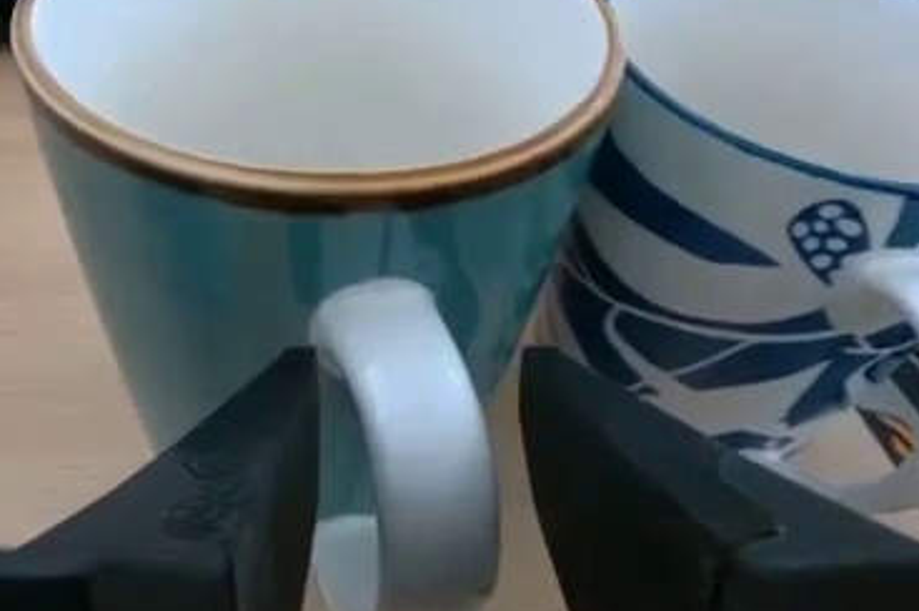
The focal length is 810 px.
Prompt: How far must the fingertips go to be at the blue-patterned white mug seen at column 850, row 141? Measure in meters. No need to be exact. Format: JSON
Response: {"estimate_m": 0.12}

